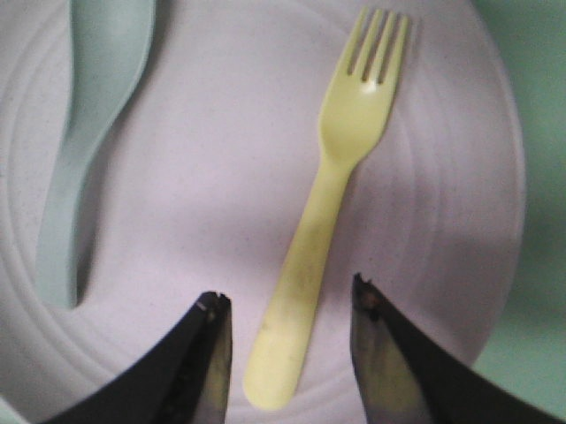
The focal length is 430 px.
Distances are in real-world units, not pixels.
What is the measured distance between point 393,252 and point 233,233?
6.7 cm

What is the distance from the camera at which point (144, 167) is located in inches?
7.27

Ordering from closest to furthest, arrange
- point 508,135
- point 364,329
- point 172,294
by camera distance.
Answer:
point 364,329 → point 508,135 → point 172,294

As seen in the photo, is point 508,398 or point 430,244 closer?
point 508,398

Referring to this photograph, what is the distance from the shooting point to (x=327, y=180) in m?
0.171

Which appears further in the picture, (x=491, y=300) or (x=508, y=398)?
(x=491, y=300)

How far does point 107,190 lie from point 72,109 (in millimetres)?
36

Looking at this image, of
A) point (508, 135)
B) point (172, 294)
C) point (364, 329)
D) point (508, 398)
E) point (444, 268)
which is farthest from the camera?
point (172, 294)

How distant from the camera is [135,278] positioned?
189 mm

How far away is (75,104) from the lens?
0.181m

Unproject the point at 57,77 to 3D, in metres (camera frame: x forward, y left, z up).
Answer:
(0.184, 0.093, 0.052)

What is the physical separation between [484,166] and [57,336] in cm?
18.5

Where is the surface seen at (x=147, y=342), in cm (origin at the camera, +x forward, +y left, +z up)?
(19.1, 5.8, -6.1)

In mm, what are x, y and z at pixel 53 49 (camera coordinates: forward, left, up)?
(182, 94, 63)

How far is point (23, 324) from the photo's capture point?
0.605ft

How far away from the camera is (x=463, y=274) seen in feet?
0.530

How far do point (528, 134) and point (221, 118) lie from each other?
121mm

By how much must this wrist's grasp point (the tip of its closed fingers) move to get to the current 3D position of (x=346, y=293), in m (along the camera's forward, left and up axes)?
(0.064, -0.024, -0.006)

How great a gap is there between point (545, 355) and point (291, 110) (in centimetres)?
14.2

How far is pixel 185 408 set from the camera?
7.3cm

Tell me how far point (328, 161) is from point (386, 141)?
2.5cm

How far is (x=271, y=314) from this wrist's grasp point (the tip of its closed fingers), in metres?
0.064

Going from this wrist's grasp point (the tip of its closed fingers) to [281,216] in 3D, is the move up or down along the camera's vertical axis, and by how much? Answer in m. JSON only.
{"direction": "up", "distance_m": 0.026}

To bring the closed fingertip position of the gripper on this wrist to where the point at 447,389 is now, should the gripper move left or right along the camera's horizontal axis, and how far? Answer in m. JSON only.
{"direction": "right", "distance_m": 0.023}

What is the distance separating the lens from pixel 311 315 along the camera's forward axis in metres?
0.176

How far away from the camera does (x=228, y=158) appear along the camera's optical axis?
18.1 centimetres

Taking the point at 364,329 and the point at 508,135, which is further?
the point at 508,135
